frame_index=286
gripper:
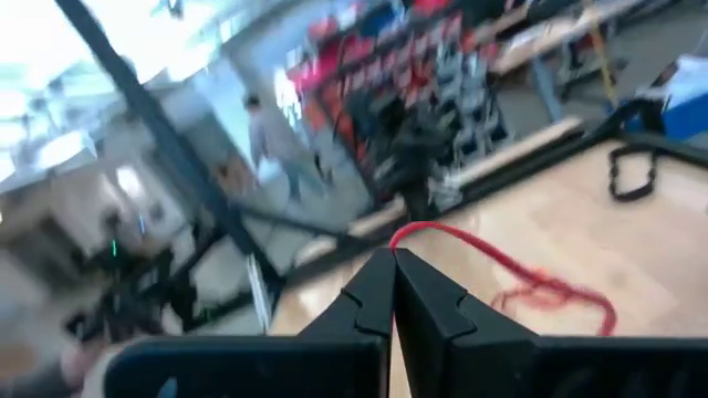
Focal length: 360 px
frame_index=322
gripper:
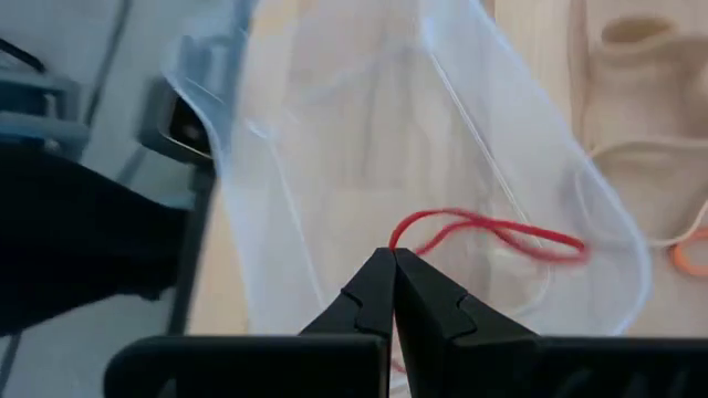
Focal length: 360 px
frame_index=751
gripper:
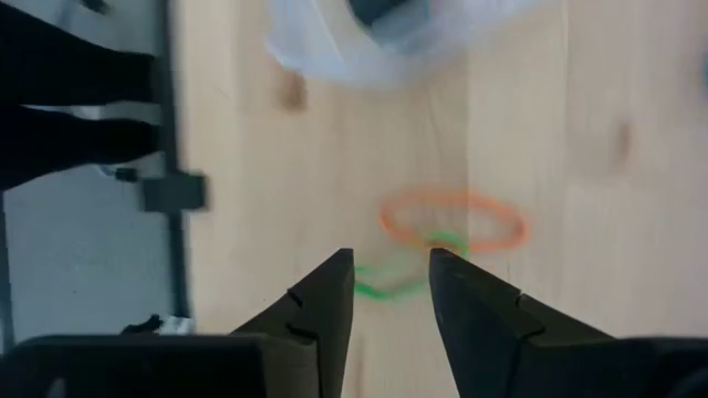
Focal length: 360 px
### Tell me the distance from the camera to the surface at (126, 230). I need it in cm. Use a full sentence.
The image puts the surface at (126, 230) at a depth of 126 centimeters.

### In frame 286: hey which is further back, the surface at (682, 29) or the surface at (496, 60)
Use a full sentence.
Ranking the surface at (682, 29) and the surface at (496, 60) by depth, the farther comes out as the surface at (682, 29).

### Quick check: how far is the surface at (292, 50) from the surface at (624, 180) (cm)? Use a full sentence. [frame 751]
Measured point to point, the surface at (292, 50) and the surface at (624, 180) are 18 centimeters apart.

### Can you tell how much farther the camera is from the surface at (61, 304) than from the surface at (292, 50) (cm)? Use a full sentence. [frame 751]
The offset in depth of the surface at (61, 304) relative to the surface at (292, 50) is 117 centimeters.

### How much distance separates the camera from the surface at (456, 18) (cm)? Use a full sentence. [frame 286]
Relative to the camera, the surface at (456, 18) sits at a depth of 194 centimeters.

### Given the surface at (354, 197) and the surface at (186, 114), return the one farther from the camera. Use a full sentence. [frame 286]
Given the surface at (354, 197) and the surface at (186, 114), the farther one from the lens is the surface at (186, 114).

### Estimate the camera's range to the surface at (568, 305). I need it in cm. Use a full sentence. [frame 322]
From where the picture was taken, the surface at (568, 305) is about 16 centimeters away.

